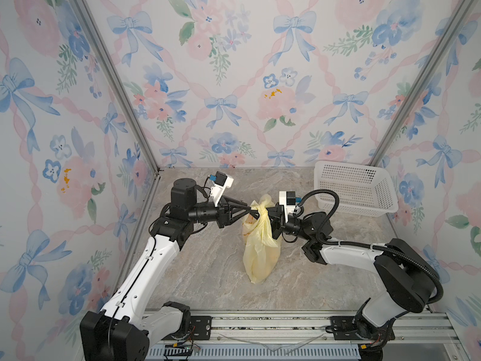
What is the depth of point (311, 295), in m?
0.832
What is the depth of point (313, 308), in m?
0.805
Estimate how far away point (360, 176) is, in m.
1.137
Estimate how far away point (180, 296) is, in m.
0.826
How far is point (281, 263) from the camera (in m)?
0.904
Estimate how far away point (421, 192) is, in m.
0.904
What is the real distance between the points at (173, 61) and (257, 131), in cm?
45.8
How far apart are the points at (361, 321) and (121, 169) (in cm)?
104.6
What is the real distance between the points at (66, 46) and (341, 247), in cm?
98.0
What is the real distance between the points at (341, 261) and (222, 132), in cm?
79.2
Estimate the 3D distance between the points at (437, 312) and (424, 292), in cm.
56.3
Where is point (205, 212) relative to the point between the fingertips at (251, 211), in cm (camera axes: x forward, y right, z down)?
-6.8, -12.5, -0.2
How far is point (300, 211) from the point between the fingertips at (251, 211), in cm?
14.9
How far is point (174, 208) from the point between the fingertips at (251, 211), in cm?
22.6
